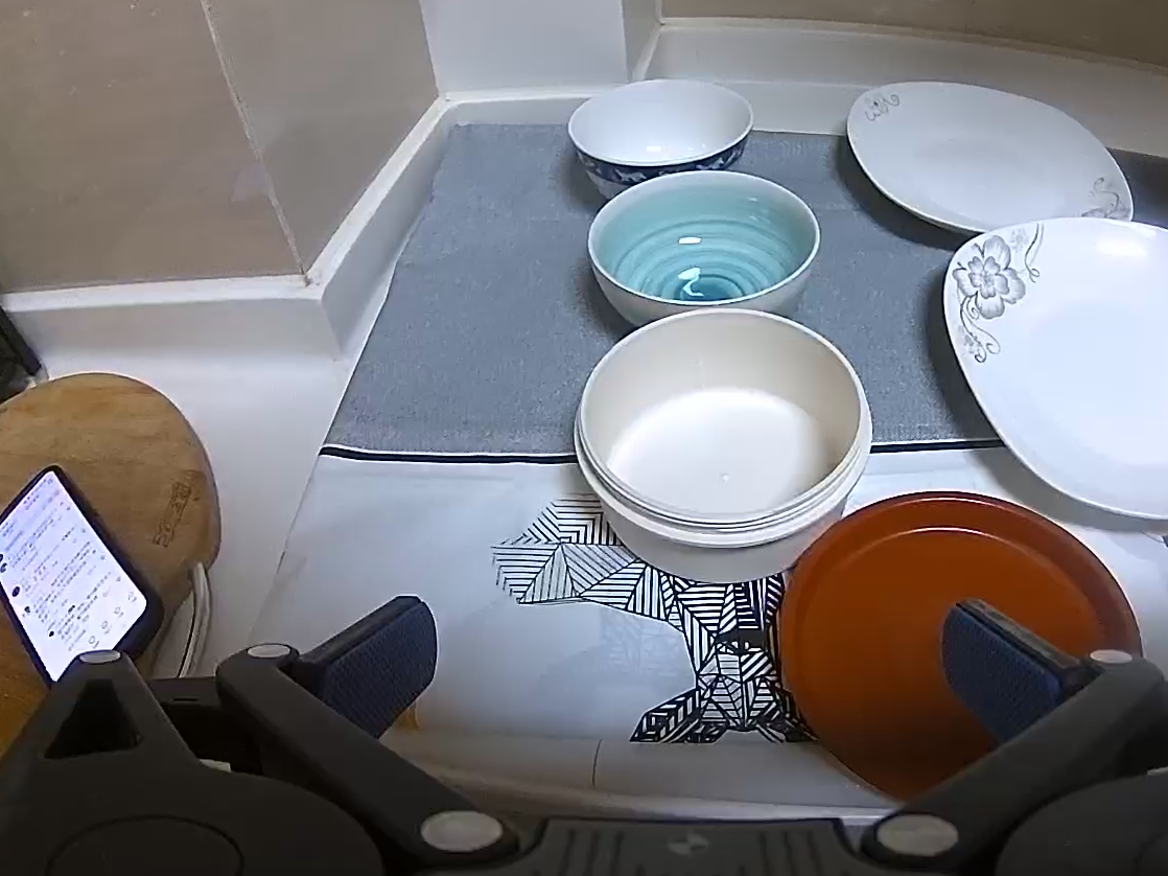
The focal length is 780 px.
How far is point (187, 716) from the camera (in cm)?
7.9
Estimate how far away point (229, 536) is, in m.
0.348
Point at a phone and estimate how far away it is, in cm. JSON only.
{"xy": [72, 596], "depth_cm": 28.7}
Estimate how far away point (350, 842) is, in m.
0.055
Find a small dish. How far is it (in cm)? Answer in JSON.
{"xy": [647, 129], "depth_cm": 51.0}
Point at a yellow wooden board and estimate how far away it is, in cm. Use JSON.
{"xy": [66, 431], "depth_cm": 37.5}
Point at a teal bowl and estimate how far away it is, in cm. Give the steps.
Position in the image: (704, 237)
Edges: (588, 252), (819, 238)
Size in pixels = sqrt((819 - 588)^2 + (252 - 238)^2) = 231 px
True size: about 12.5 cm
Depth = focal length * true size / size in pixels = 780 * 12.5 / 231 = 42.2 cm
